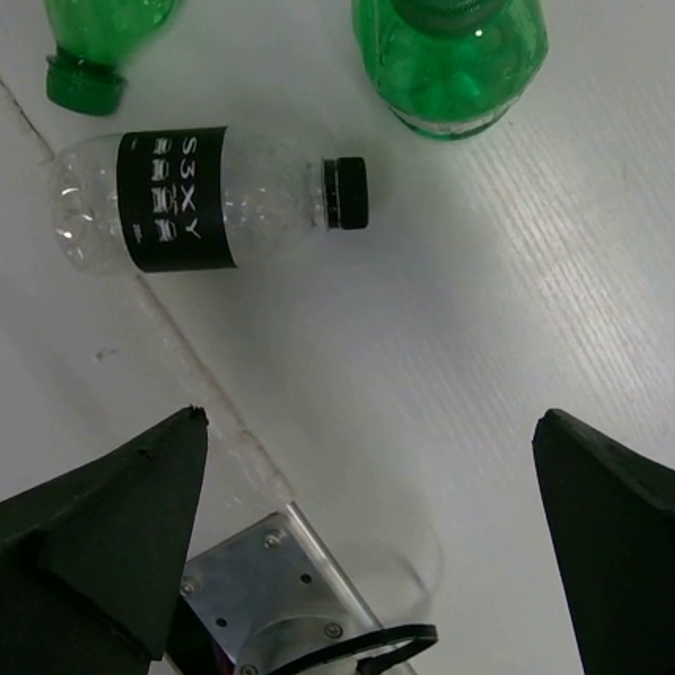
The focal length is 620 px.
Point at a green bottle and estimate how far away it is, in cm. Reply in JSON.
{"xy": [449, 21], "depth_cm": 13.7}
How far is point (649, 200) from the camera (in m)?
0.29
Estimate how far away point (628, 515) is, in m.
0.09
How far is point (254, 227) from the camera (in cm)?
25.9
